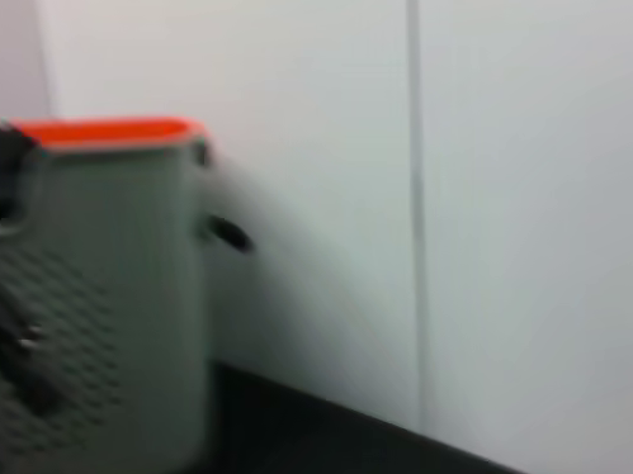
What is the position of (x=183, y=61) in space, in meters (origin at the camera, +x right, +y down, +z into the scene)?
(-0.106, -0.140, 0.621)

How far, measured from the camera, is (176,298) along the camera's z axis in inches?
17.60

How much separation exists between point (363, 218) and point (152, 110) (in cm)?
23.7

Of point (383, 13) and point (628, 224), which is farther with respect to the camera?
point (383, 13)

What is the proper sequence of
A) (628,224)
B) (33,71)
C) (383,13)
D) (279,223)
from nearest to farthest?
1. (628,224)
2. (383,13)
3. (279,223)
4. (33,71)

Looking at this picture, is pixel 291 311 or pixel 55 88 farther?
pixel 55 88

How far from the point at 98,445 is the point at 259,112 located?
264 mm

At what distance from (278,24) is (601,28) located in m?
0.231

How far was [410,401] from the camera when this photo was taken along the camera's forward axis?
0.547m

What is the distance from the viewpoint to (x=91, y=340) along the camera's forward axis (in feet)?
1.400

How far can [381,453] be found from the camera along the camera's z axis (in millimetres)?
512

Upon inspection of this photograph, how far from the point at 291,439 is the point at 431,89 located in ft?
0.842

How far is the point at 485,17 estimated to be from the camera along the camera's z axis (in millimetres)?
436

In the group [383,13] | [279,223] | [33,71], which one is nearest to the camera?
[383,13]

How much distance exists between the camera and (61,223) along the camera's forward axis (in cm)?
40.0

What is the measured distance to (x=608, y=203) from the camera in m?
0.414

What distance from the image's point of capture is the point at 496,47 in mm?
436

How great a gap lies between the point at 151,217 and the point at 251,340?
0.821ft

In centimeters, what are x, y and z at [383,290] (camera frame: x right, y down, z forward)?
(4.7, 3.8, 53.9)

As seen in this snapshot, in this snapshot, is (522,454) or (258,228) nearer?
(522,454)

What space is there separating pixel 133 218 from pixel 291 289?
20.8 centimetres

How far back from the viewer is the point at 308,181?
0.561 m

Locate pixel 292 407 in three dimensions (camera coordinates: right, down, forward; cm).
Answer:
(-1.8, 13.0, 58.1)
